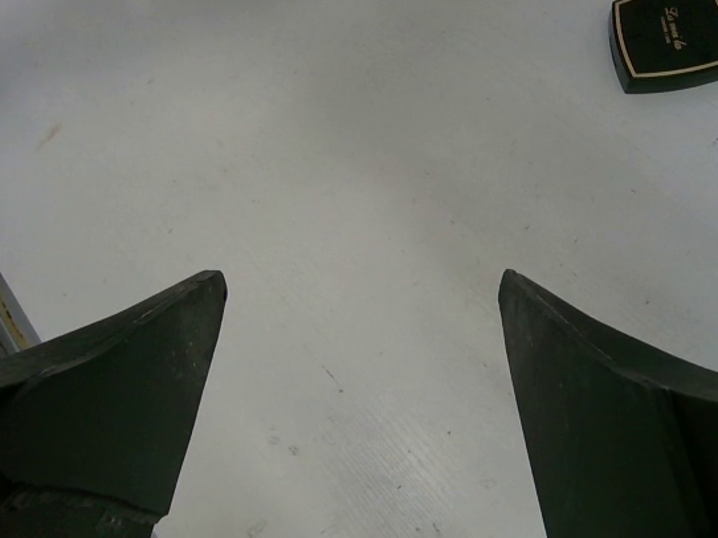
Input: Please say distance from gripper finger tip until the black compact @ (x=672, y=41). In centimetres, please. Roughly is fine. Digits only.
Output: 29
